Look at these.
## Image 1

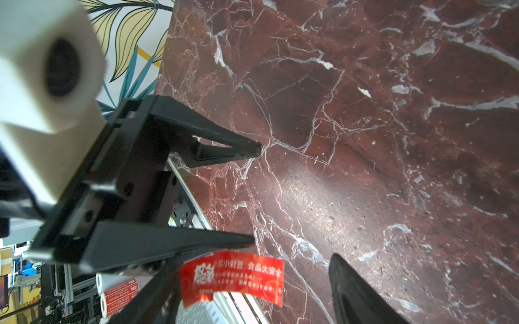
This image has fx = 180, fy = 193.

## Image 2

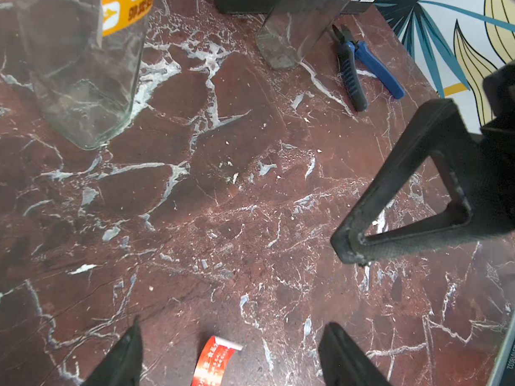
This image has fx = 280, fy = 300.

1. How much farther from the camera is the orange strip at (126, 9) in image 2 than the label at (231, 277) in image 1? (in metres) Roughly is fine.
0.04m
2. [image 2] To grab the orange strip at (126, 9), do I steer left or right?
Left
